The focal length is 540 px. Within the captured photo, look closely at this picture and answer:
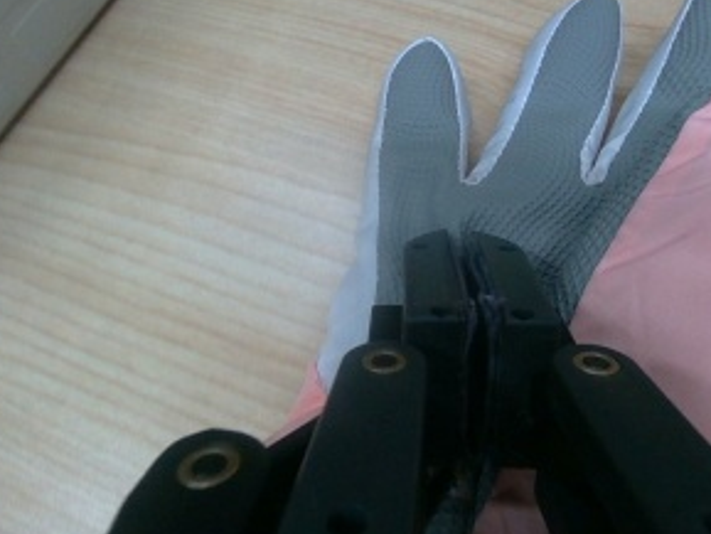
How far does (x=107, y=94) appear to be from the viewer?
0.622 feet

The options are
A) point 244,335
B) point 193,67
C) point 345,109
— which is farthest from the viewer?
point 193,67

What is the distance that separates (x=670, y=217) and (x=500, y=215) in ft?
0.114

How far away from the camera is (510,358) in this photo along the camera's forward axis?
0.246 feet

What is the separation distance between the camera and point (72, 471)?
13.7cm

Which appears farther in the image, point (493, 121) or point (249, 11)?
point (249, 11)

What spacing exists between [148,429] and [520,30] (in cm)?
15.8

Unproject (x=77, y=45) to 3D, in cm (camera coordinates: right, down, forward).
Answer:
(-10.1, -8.1, 20.3)

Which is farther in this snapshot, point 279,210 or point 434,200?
point 279,210

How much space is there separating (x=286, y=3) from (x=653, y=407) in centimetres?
18.2

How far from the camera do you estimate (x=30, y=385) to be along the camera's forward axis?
5.88 inches

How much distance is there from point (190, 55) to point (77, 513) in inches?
5.65

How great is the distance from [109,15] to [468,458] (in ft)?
0.680

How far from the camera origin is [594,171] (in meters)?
0.114

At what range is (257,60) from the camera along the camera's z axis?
18.2 centimetres

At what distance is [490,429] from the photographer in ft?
0.256

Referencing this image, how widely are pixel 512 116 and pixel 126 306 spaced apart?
0.378 ft

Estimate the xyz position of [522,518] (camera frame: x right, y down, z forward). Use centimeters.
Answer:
(2.6, 3.9, 8.2)

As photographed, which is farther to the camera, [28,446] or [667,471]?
[28,446]

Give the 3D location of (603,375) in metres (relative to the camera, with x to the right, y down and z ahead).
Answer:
(0.032, 0.014, 0.065)

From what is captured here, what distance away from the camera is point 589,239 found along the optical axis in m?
0.098

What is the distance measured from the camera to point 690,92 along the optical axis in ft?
0.329

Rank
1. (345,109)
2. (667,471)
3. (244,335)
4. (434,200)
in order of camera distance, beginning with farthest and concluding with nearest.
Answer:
(345,109) → (244,335) → (434,200) → (667,471)
